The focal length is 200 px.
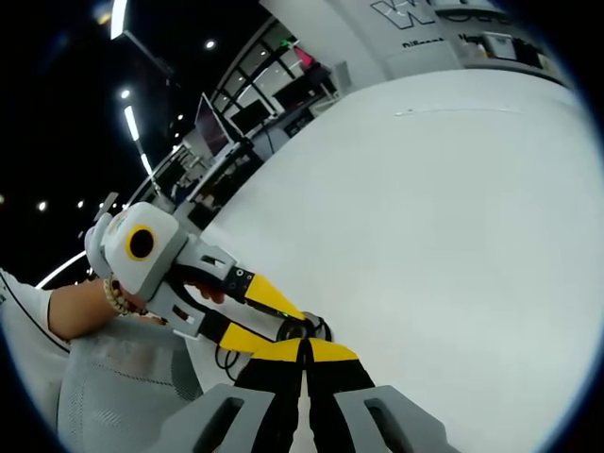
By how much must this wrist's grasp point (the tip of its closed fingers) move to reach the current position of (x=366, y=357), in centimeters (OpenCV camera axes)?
(3.8, 1.7, -1.3)

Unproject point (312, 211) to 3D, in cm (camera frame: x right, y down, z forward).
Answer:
(1.1, -3.7, 26.6)

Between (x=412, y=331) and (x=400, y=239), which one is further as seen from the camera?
(x=400, y=239)

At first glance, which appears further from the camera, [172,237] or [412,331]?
[172,237]

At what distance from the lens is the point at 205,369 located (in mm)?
182

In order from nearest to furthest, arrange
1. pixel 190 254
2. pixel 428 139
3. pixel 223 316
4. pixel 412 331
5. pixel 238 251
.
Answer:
pixel 412 331 < pixel 223 316 < pixel 190 254 < pixel 428 139 < pixel 238 251

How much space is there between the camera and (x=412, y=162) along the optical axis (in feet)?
0.695

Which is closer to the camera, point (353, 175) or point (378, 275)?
point (378, 275)

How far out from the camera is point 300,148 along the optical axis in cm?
51.9

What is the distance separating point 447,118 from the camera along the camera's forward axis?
0.229m

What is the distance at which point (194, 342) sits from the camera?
0.229 m

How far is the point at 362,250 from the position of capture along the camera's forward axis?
176mm

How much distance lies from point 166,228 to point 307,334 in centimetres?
13.1

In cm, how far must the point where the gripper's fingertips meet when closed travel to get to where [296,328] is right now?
1.2

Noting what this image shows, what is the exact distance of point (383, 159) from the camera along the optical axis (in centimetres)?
25.5

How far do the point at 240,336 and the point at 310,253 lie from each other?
0.117 meters

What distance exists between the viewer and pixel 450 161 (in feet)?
0.569

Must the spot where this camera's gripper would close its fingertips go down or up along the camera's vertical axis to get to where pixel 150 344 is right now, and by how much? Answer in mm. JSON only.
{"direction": "down", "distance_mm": 107}

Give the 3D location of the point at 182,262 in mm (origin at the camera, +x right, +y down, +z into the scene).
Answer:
(-104, 20, 147)

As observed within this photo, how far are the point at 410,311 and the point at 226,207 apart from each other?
562 millimetres

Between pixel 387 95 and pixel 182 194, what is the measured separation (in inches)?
149.68

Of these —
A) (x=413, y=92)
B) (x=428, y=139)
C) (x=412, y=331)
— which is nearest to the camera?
(x=412, y=331)

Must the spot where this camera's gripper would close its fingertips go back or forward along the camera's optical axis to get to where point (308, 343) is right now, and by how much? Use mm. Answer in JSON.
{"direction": "back", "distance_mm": 30}

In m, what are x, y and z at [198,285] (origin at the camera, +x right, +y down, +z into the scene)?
(-0.105, 0.045, 0.174)

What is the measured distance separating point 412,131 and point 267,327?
1.146 feet

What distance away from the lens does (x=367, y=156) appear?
0.283 meters

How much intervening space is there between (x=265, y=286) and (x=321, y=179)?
223 mm
